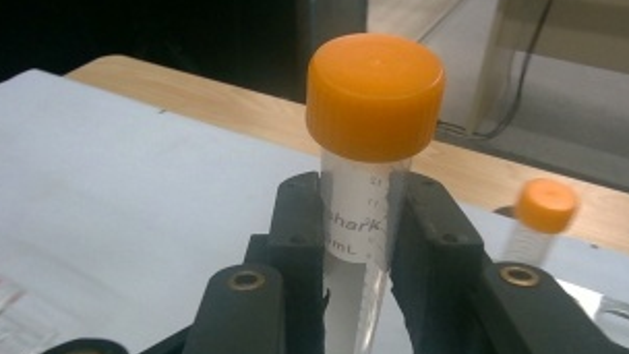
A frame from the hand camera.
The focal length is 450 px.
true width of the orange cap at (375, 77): 1.9 centimeters.
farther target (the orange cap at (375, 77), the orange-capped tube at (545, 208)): The orange-capped tube.
